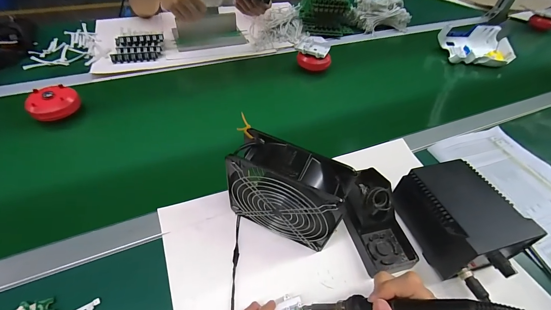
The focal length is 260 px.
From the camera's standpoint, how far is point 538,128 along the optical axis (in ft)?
1.935

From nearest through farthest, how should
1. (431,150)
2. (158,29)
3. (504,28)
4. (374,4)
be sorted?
(431,150), (158,29), (374,4), (504,28)

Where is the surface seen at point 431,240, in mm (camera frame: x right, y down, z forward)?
(222, 122, 374)

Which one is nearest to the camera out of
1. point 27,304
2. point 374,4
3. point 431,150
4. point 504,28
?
point 27,304

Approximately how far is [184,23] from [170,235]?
1.962 feet

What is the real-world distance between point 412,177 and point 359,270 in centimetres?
15.8

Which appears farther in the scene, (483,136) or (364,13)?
(364,13)

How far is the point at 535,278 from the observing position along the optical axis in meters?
0.375

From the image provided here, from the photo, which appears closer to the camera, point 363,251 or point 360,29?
point 363,251

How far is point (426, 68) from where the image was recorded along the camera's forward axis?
0.889m

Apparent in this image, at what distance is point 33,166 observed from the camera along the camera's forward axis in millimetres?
664

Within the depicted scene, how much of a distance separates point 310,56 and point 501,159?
478 mm

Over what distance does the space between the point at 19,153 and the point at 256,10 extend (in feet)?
2.246

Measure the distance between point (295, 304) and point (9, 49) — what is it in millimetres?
840

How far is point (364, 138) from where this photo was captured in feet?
3.579

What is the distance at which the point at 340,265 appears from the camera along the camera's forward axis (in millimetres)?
380

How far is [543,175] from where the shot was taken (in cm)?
50.9

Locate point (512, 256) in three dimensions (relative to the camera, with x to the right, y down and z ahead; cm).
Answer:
(34.9, 15.0, 38.6)

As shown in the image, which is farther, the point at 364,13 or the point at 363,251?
the point at 364,13

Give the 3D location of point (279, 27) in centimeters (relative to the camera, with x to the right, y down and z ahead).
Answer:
(1.2, -39.2, 80.6)

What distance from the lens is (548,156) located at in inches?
21.10

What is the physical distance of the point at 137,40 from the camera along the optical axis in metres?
0.676

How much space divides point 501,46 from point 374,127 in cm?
44.4
